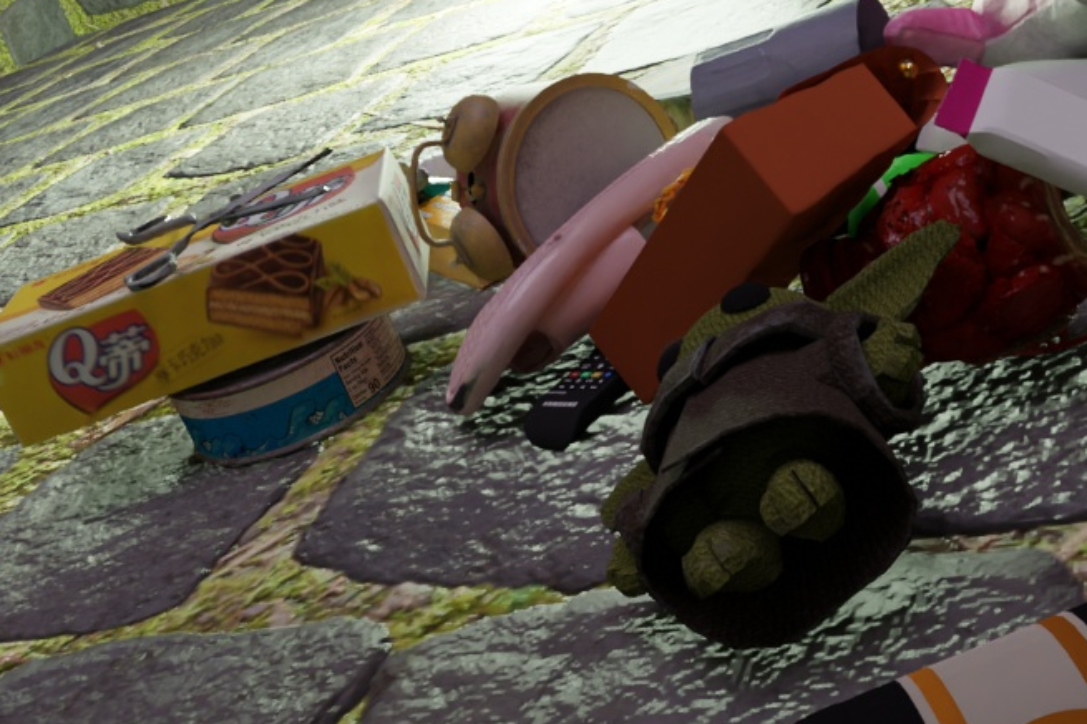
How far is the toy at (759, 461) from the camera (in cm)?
53.1
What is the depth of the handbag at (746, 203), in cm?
66.0
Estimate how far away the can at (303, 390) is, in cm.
84.5
